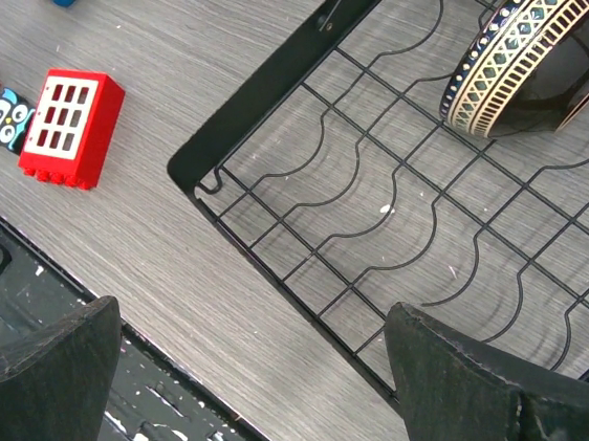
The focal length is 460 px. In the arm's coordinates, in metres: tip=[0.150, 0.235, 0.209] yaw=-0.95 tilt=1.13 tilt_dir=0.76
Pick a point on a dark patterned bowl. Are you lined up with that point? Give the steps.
Dark patterned bowl: at (548, 51)
Spot straight below the gripper: (323, 338)
Offset right in the picture ≈ 0.129 m
Offset up in the picture ≈ 0.136 m
Picture right, in the arm's axes = (cos(yaw), sin(yaw)) = (cos(-0.95), sin(-0.95)) = (0.582, -0.813)
Picture up, in the arm's axes = (-sin(yaw), cos(yaw)) = (0.813, 0.582)
Move = offset right * picture right + offset up * picture up = 0.129 * (0.582, -0.813) + 0.136 * (0.813, 0.582) = (0.186, -0.026) m
New position = tip + move = (0.150, 0.235) + (0.186, -0.026) = (0.336, 0.209) m
Distance to move = sqrt(0.186^2 + (-0.026)^2) = 0.188 m
Lined up (within 0.02 m)? 0.188 >= 0.02, so no
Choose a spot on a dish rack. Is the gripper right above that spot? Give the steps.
Dish rack: at (536, 235)
Spot straight below the gripper: (323, 338)
Offset right in the picture ≈ 0.141 m
Offset up in the picture ≈ 0.066 m
Picture right, in the arm's axes = (cos(yaw), sin(yaw)) = (cos(-0.95), sin(-0.95)) = (0.582, -0.813)
Picture up, in the arm's axes = (-sin(yaw), cos(yaw)) = (0.813, 0.582)
Move = offset right * picture right + offset up * picture up = 0.141 * (0.582, -0.813) + 0.066 * (0.813, 0.582) = (0.136, -0.076) m
New position = tip + move = (0.150, 0.235) + (0.136, -0.076) = (0.286, 0.159) m
Distance to move = sqrt(0.136^2 + (-0.076)^2) = 0.156 m
Lined up (within 0.02 m)? 0.156 >= 0.02, so no
